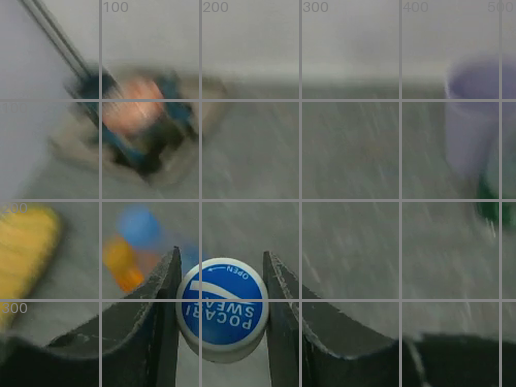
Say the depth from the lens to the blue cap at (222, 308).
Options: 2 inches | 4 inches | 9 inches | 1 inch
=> 4 inches
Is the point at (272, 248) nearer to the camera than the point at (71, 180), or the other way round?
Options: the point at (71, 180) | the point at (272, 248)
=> the point at (272, 248)
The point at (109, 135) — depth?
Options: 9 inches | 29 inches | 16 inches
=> 29 inches
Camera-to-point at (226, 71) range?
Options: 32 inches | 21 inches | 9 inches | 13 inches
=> 32 inches
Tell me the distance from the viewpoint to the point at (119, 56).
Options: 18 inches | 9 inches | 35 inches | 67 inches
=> 35 inches
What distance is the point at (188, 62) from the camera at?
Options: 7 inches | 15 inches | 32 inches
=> 32 inches
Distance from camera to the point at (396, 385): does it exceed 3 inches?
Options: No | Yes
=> No
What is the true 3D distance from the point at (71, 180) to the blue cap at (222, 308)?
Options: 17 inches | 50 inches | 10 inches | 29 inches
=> 29 inches
